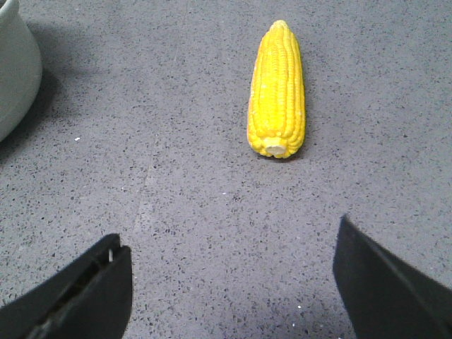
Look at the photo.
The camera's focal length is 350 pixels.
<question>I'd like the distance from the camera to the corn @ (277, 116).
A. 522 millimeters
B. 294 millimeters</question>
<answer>B</answer>
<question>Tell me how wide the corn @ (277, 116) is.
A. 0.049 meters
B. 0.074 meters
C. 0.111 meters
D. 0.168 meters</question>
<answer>A</answer>
